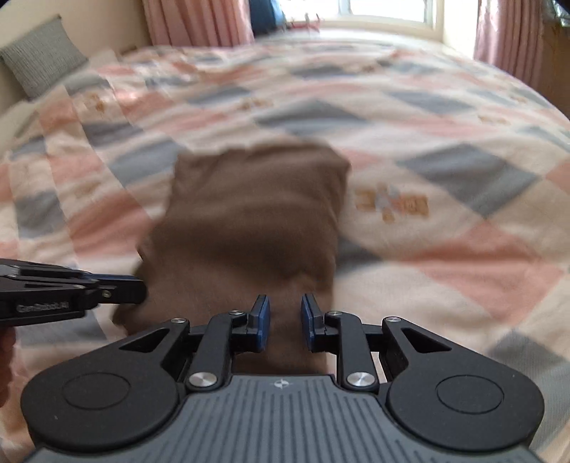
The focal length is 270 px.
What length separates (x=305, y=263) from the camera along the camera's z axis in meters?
0.194

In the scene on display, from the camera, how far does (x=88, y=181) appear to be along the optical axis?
382 millimetres

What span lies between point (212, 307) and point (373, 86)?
0.557m

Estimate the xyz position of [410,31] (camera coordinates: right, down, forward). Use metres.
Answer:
(1.068, -1.769, 1.525)

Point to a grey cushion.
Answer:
(39, 60)

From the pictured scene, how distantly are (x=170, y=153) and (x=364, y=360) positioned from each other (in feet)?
1.378

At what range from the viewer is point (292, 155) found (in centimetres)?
26.2

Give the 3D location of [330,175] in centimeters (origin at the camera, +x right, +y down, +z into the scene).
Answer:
(4.4, -6.3, 24.5)

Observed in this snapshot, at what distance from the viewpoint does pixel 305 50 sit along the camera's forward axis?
0.730 m

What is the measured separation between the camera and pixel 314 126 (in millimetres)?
400

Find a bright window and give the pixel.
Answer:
(385, 11)

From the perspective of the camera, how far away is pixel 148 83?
2.061ft

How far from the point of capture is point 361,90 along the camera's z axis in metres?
0.476

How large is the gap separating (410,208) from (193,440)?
0.275 meters

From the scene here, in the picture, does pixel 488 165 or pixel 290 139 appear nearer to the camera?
pixel 488 165

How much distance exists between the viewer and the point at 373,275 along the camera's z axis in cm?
21.9

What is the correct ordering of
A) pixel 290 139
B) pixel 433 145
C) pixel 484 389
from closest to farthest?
pixel 484 389, pixel 433 145, pixel 290 139

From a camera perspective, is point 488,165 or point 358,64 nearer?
point 488,165

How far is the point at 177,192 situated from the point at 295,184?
12.6 cm
